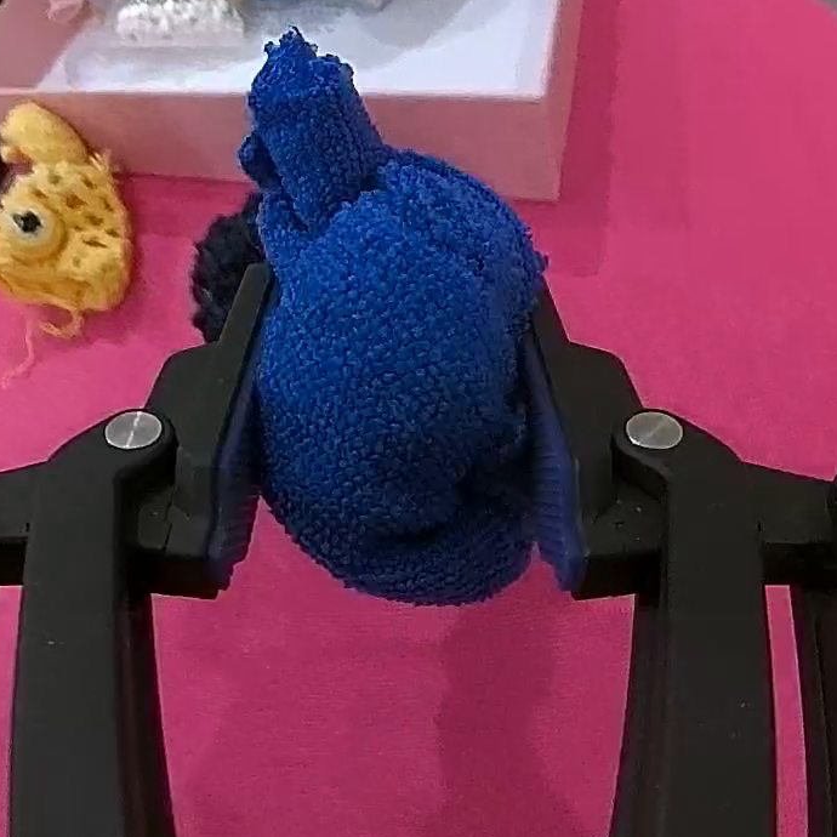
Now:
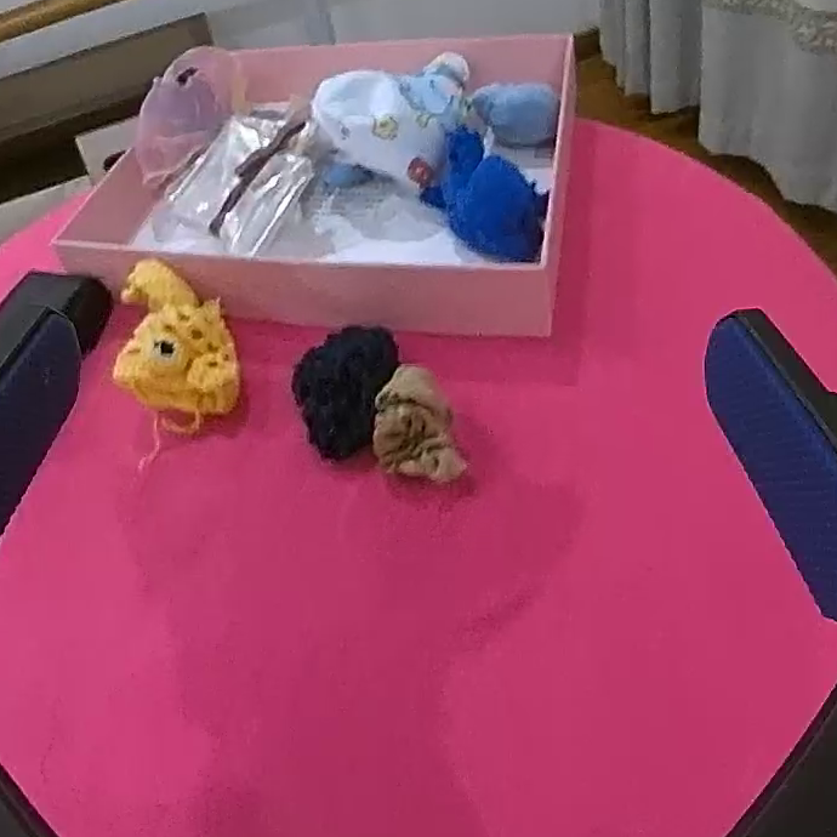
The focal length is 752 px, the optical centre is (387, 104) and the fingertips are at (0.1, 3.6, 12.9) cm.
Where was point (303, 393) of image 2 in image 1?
[199, 286]
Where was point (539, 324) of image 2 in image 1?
[541, 181]
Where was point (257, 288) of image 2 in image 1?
[167, 132]
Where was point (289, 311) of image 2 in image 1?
[206, 162]
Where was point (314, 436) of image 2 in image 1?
[207, 344]
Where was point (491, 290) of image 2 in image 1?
[473, 129]
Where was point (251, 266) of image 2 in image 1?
[164, 103]
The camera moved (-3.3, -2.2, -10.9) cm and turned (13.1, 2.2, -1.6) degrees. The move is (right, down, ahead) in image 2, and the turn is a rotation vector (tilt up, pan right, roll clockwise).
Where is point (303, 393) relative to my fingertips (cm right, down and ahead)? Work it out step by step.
In image 1: (199, 286)
Lens distortion: significant, but it mostly cancels in the depth
Corrected for the turn = (199, 286) rotated by (-13.1, -2.2, 1.6) degrees = (142, 479)
Shift in x = 142 − 303 = -161 px
Pixels from centre = 142 − 387 = -245 px
Depth = (focal length × move right − pixels from centre × move ahead) ÷ shift = (752 × (-3.3) − (-245) × (-10.9)) ÷ (-161) = (-2481.6 − 2670.5) ÷ (-161) = -5152.1 ÷ (-161) = 32.0 cm
Right of the camera ≈ -3.8 cm
Down from the camera ≈ 13.1 cm
Offset = (right, down, depth) − fingertips = (-3.8, 13.1, 32.0) − (0.1, 3.6, 12.9) = (-3.9, 9.5, 19.1) cm
Would the fingertips close on that exact spot? no
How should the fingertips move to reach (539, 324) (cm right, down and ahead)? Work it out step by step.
In image 1: (541, 181)
Lens distortion: too large to triangulate
Depth ≈ 33.6 cm
Right of the camera ≈ 7.1 cm
Down from the camera ≈ 10.3 cm
Offset = (right, down, depth) − fingertips = (7.1, 10.3, 33.6) − (0.1, 3.6, 12.9) = (7.0, 6.7, 20.7) cm
Would the fingertips close on that exact spot? no
